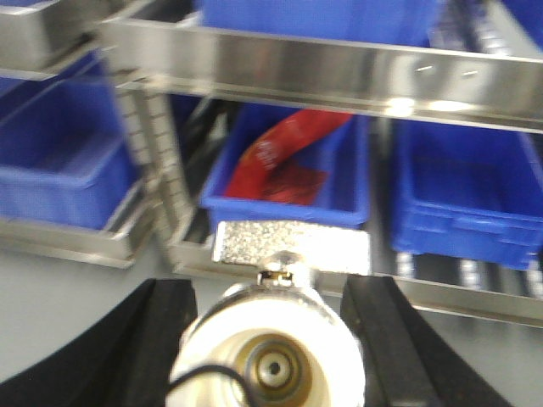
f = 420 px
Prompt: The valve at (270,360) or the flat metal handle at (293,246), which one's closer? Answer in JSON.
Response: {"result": "valve"}

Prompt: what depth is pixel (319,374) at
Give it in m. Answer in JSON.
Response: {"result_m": 0.112}

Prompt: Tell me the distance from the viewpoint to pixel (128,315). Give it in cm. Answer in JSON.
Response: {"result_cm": 9.8}

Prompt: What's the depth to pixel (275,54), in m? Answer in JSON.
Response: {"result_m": 0.609}

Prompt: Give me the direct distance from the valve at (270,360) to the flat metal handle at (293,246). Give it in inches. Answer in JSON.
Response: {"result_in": 3.7}

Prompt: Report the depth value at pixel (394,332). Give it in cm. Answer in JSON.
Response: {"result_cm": 9.2}

